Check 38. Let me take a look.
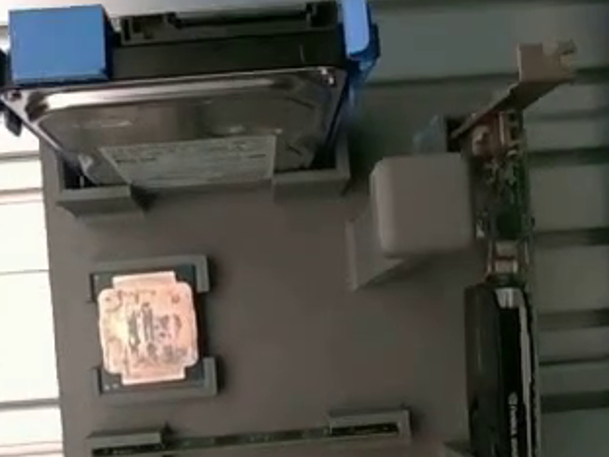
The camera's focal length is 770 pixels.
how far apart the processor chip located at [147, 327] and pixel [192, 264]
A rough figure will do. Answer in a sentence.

My estimate is 35 mm.

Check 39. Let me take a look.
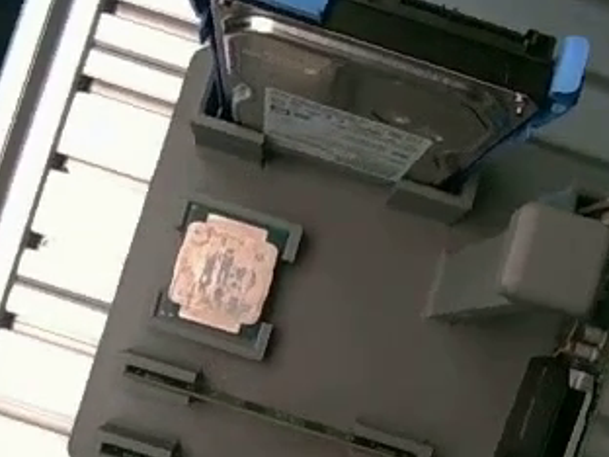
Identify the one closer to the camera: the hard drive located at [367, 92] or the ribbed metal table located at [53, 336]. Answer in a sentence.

The hard drive is the nearer one.

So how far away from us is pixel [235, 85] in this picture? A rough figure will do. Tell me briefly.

Close to 290 mm.

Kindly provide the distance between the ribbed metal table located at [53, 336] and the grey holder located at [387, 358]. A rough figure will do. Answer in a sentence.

The distance is about 160 mm.

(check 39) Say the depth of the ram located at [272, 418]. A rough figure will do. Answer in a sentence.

Its depth is about 325 mm.

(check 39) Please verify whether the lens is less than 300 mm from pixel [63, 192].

no

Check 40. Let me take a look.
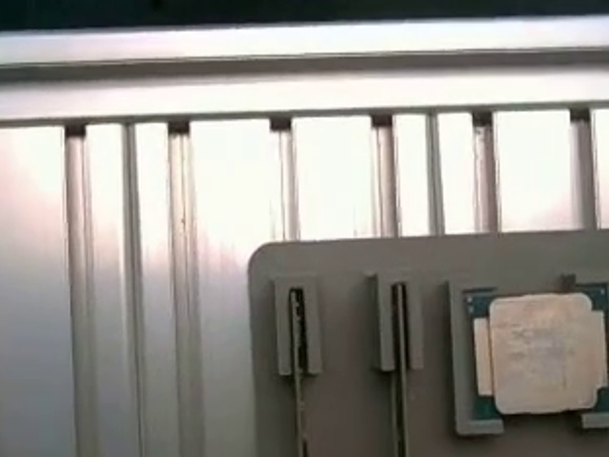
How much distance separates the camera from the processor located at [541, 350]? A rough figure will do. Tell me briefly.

Approximately 280 mm.

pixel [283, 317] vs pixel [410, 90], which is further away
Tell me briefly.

pixel [410, 90]

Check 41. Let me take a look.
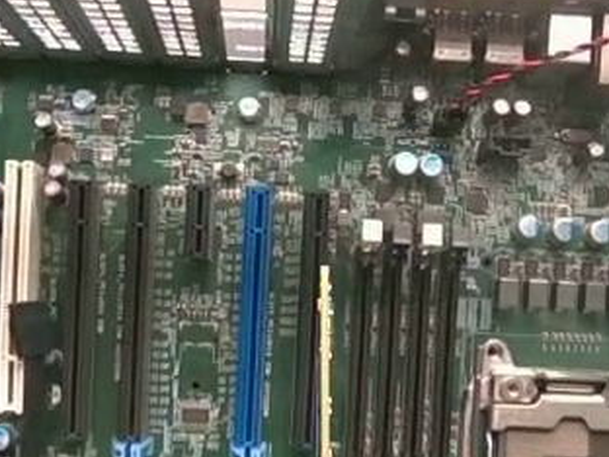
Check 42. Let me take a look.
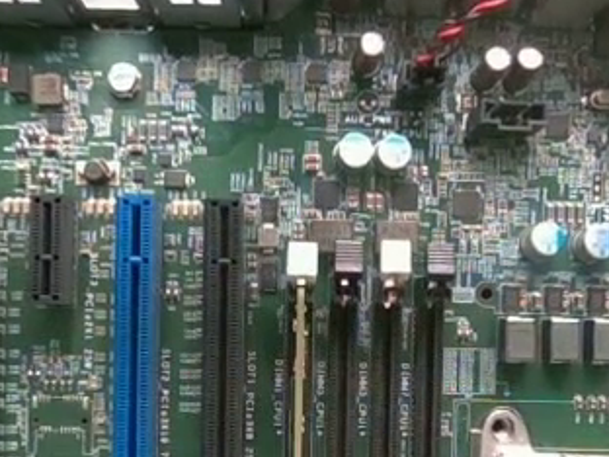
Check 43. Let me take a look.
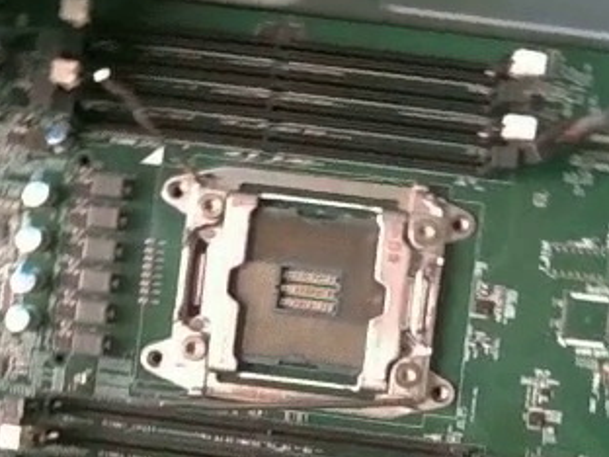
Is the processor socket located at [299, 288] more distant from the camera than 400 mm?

no

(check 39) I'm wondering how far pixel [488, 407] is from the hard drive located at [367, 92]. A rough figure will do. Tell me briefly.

Approximately 178 mm.

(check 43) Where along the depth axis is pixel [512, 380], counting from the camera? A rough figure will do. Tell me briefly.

About 251 mm.

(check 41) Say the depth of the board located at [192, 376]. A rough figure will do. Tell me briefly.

271 mm or so.

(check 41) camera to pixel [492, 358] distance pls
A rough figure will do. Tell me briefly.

Somewhere near 277 mm.

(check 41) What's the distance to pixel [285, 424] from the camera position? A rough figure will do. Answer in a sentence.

It's roughly 271 mm from the lens.

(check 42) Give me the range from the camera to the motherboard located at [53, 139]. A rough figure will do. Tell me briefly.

Depth: 188 mm.

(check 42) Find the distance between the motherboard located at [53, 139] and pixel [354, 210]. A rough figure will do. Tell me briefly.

Straight line: 75 mm.

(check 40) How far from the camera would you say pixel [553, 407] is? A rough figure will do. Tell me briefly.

Somewhere near 277 mm.

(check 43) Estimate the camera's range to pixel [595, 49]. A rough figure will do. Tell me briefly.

266 mm or so.

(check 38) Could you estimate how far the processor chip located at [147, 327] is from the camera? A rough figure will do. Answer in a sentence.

I'd say 343 mm.

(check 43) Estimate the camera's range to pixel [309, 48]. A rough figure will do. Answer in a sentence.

That's 262 mm.

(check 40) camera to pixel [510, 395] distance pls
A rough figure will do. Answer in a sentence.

The camera is 277 mm from pixel [510, 395].

